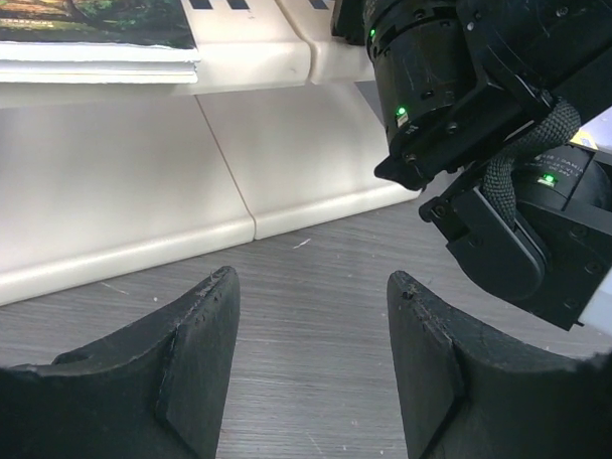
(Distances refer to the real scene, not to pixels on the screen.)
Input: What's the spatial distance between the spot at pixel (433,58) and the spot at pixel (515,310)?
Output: 41.3 cm
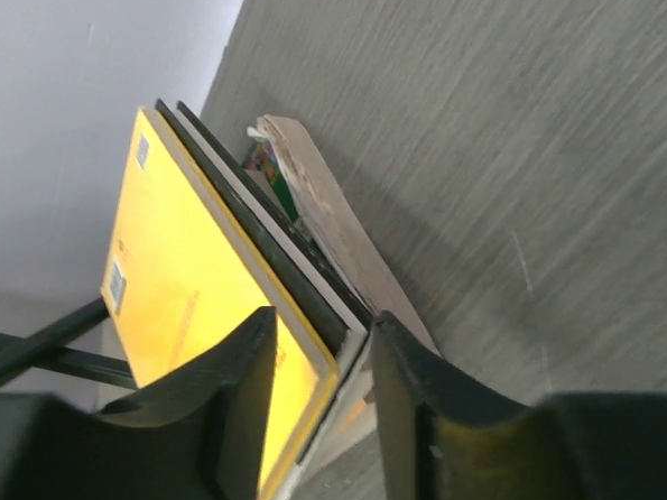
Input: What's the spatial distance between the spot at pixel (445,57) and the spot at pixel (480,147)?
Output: 5.3 cm
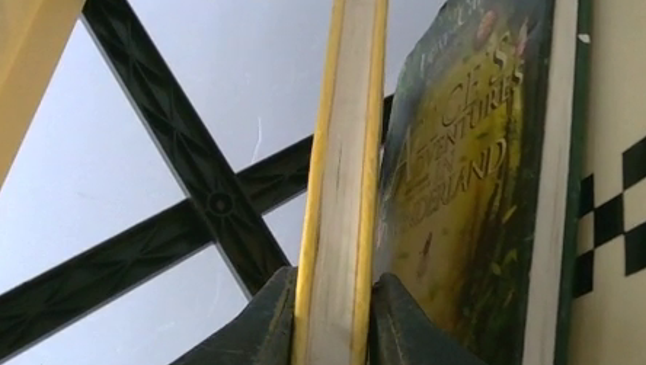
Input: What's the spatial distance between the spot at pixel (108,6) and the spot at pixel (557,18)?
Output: 24.3 cm
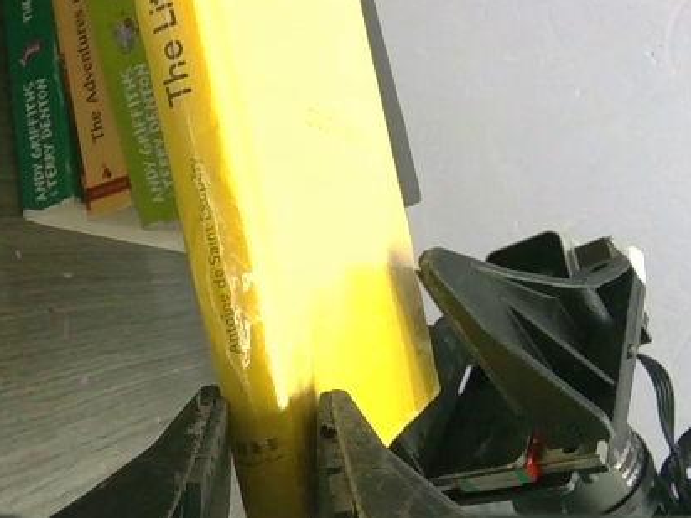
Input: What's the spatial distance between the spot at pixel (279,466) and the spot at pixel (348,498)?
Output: 4.7 cm
